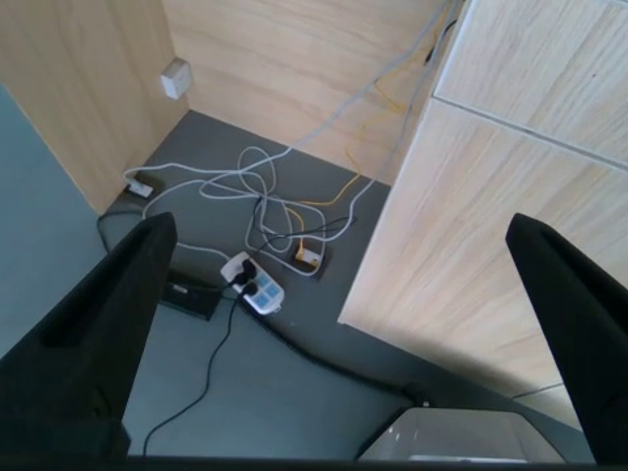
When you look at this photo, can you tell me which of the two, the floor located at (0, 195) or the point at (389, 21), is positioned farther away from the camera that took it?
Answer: the floor located at (0, 195)
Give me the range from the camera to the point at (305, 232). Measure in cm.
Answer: about 105.5 centimeters
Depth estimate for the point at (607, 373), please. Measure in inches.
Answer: about 3.5 inches
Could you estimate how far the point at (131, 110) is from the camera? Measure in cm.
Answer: about 99.3 centimeters
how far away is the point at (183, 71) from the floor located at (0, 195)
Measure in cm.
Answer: about 60.3 centimeters
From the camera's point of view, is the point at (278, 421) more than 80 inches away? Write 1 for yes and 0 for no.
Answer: 0
